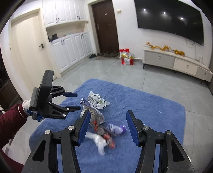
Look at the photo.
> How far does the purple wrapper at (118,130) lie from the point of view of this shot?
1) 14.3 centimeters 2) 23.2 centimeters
2
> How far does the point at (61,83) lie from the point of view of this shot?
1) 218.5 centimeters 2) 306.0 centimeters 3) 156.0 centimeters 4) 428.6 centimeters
3
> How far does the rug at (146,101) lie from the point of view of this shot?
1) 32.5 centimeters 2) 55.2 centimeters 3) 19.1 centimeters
1
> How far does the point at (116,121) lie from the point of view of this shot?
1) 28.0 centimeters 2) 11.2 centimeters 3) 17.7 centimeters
1
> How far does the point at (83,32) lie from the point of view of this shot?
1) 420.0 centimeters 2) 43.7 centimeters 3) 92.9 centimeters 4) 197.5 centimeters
4
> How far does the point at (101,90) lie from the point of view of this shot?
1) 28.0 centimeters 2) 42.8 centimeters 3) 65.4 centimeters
2
